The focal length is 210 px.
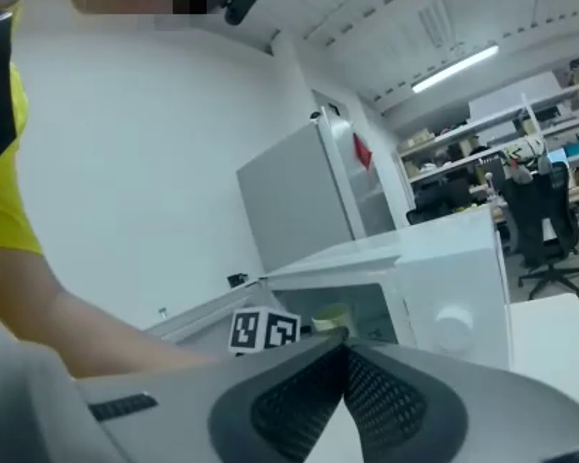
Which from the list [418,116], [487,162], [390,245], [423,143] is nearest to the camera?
[390,245]

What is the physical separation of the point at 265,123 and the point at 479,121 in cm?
261.4

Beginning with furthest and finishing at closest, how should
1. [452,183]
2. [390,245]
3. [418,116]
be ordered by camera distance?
[418,116] → [452,183] → [390,245]

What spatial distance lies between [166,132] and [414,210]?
2.040 metres

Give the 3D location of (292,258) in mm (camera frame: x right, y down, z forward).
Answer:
(11, 116, 927)

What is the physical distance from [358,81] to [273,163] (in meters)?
2.495

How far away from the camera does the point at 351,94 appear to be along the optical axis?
6.373 feet

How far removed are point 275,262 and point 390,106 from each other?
3.216 meters

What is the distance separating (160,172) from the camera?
95.2cm

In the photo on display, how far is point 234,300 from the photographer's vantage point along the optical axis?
1.367 ft

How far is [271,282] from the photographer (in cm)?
45.4

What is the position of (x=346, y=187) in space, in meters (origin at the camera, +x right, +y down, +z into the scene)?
(0.188, -0.151, 0.698)

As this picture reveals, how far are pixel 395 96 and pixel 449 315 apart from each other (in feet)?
11.981

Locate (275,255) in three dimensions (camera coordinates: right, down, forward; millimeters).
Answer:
(-66, 109, 991)

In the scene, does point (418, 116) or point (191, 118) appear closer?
point (191, 118)

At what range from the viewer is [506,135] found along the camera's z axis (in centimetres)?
228.9

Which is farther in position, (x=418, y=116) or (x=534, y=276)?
(x=418, y=116)

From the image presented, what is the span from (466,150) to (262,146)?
110.26 inches

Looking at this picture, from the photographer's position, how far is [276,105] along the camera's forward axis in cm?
153.7

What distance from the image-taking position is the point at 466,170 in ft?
8.246

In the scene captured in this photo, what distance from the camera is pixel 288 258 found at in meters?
0.943

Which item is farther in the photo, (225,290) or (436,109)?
(436,109)

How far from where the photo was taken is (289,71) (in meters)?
1.519
